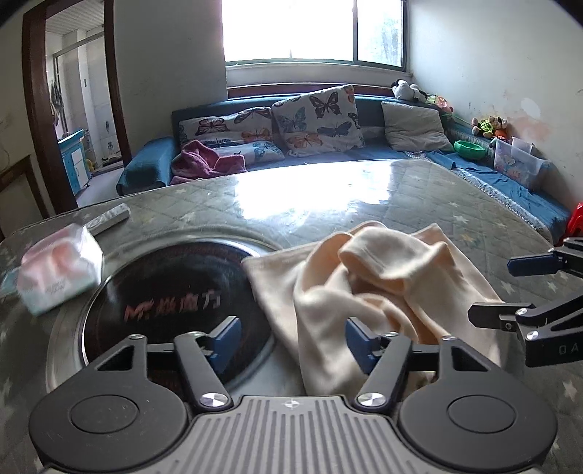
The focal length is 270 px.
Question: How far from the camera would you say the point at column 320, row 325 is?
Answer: 7.7 in.

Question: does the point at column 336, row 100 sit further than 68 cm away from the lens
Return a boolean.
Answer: true

